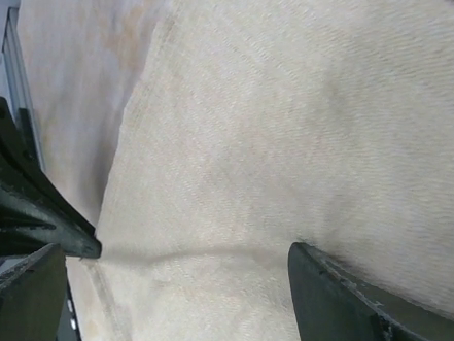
<question>Which way to the cloth located at (x=351, y=122) from the tool tip, left or right?</question>
<answer>It's right for the cloth located at (x=351, y=122).</answer>
<question>From where this photo was taken, how far away is the cloth located at (x=351, y=122)?</question>
<answer>Somewhere near 13.6 cm.</answer>
